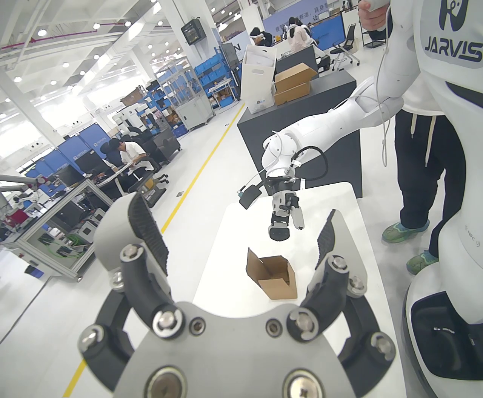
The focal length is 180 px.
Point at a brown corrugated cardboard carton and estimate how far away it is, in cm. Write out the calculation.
Pixel: (299, 74)
Opposite edges: (275, 84), (312, 69)
Apparent size = √((312 − 275)² + (84 − 69)²) = 40 px
Actual size ≈ 22.2 cm
Depth = focal length × actual size / apparent size = 180 × 22.2 / 40 = 99.9 cm
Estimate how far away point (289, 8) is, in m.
5.275
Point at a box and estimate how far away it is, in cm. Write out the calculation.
Pixel: (280, 273)
Opposite edges: (267, 295), (276, 256)
Apparent size = √((276 − 267)² + (295 − 256)²) = 40 px
Actual size ≈ 11.6 cm
Depth = focal length × actual size / apparent size = 180 × 11.6 / 40 = 52.2 cm
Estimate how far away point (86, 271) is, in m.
2.466
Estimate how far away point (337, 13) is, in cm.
489.8
